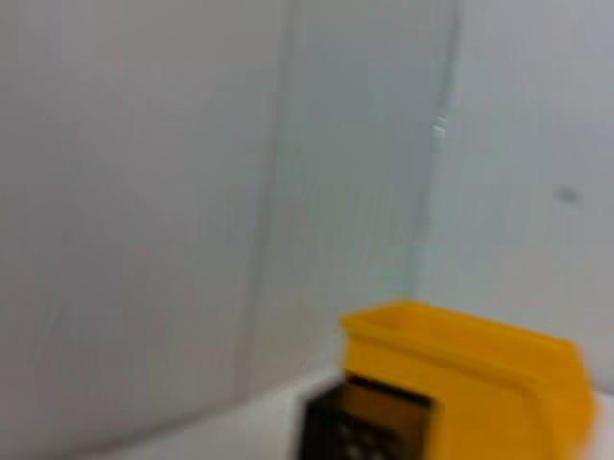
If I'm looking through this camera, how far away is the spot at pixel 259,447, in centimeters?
53.8
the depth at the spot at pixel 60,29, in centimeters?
38.6
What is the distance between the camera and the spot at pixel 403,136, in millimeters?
816
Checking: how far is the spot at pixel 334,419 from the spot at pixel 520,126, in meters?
0.637
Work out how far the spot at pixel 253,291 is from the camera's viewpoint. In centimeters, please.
60.2
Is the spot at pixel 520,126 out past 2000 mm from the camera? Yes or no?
No.
